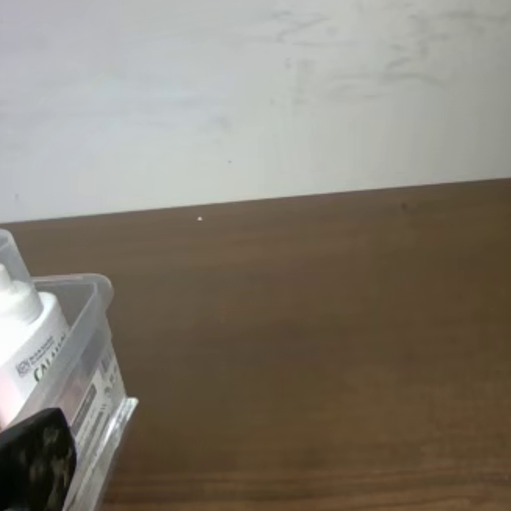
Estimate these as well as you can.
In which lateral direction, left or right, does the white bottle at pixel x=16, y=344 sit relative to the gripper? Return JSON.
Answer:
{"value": "left"}
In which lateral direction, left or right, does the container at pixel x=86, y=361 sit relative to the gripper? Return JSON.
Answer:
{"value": "left"}
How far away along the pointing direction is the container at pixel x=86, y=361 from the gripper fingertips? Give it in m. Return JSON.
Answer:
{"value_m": 0.14}
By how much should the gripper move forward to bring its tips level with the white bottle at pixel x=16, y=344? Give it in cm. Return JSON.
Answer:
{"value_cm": 13}
